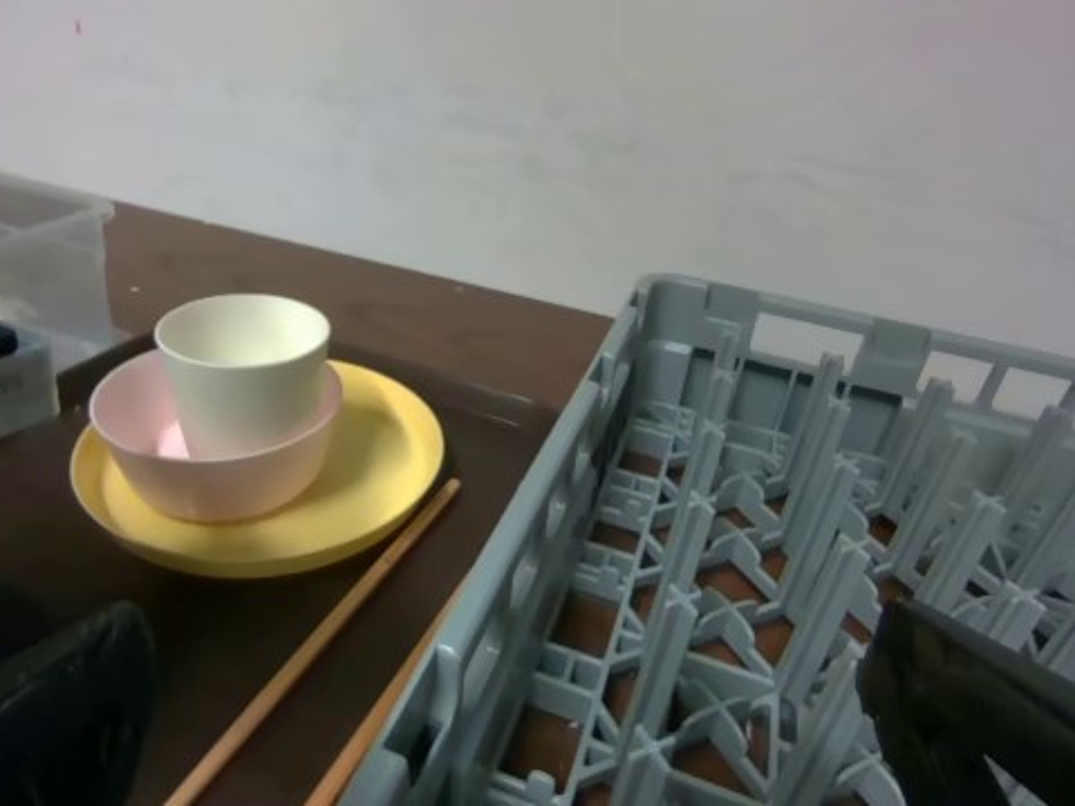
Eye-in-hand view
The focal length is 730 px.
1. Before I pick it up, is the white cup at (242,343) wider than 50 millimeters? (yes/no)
yes
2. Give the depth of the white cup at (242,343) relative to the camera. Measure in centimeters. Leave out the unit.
35.5
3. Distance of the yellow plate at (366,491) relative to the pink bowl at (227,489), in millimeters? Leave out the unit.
73
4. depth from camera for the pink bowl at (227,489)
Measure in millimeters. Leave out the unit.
328
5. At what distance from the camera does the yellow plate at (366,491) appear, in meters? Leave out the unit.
0.377
